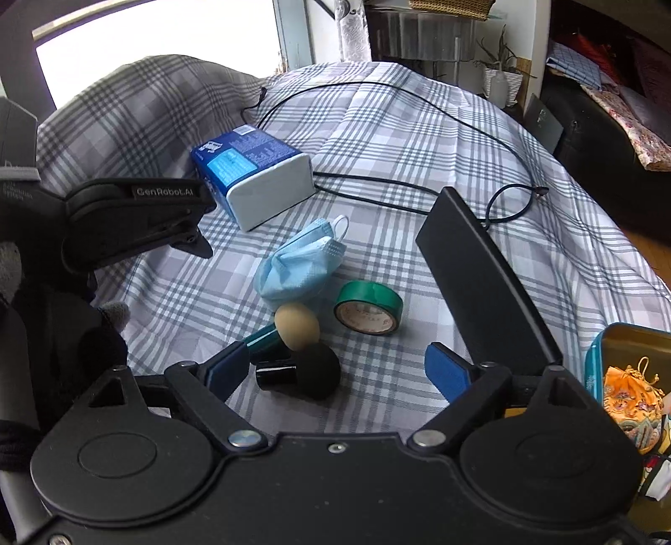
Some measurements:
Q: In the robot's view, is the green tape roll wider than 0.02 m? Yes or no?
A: Yes.
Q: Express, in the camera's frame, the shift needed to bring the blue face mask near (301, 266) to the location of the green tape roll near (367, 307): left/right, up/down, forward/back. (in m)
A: Right by 0.045 m, down by 0.029 m, forward by 0.012 m.
